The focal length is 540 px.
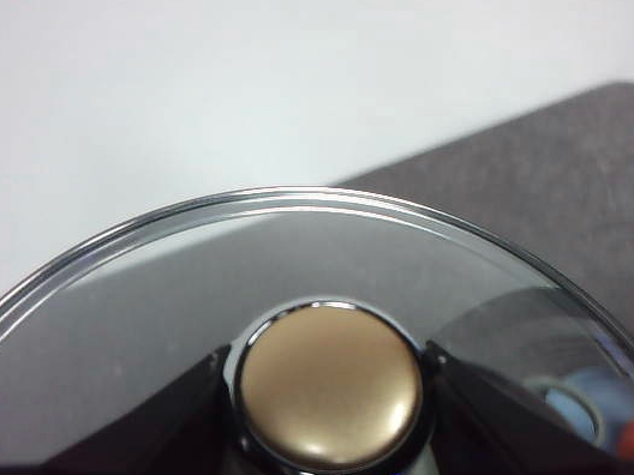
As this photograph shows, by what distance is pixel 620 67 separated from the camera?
41.59 inches

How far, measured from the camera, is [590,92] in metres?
1.056

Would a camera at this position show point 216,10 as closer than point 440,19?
Yes

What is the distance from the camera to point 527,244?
0.738 metres

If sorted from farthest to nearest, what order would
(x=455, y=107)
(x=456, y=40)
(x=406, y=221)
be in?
(x=455, y=107), (x=456, y=40), (x=406, y=221)

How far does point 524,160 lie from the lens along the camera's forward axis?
90.7cm

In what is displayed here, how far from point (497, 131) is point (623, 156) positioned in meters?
0.211

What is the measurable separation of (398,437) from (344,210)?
0.527ft

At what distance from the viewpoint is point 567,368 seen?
22.0 cm

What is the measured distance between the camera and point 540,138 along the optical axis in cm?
95.6

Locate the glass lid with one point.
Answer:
(175,300)

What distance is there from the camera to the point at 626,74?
1.075 metres

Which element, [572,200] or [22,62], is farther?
[572,200]

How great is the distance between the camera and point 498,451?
0.269ft

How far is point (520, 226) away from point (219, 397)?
0.733 meters

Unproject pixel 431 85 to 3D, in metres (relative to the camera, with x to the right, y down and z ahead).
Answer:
(0.184, -0.244, 0.882)

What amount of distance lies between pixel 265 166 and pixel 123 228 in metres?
0.608

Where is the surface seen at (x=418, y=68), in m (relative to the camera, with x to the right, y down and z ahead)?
(0.158, -0.263, 0.855)
